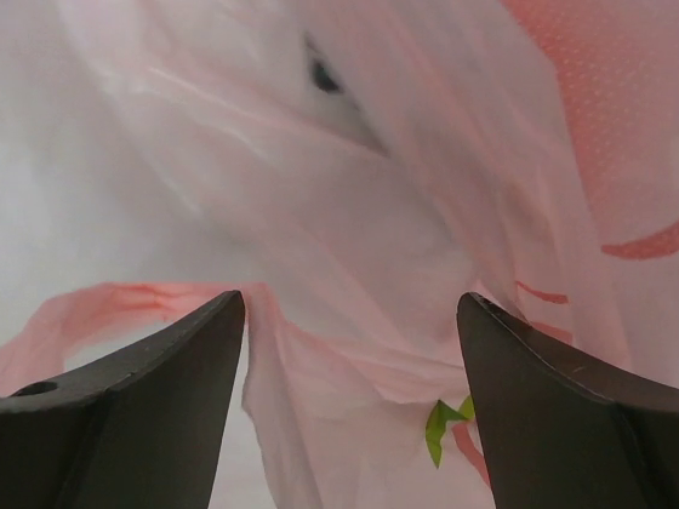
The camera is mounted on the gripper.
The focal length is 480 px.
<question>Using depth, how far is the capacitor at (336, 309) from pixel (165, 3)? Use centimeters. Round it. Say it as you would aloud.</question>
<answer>Not in view</answer>
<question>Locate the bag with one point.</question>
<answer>(360, 232)</answer>
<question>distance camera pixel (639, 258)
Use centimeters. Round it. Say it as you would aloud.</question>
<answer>Twenty-one centimetres</answer>
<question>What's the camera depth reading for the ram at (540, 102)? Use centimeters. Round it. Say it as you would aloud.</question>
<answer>Not visible</answer>
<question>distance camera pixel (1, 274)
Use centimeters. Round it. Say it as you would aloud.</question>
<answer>Twenty-four centimetres</answer>
